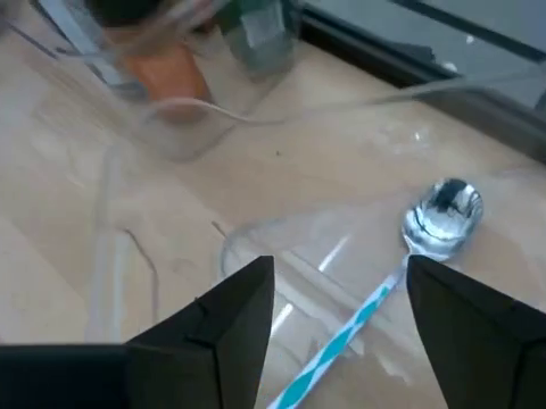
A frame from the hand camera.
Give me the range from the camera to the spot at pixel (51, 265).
~25.3 centimeters
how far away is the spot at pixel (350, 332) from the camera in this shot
~19.6 centimeters
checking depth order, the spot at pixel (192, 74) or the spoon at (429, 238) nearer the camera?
The spoon at (429, 238)
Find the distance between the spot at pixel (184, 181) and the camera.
~26.6 centimeters
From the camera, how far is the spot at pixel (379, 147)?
~25.3 centimeters
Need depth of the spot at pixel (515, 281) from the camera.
~20.1 centimeters
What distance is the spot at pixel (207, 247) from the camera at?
~24.1 centimeters
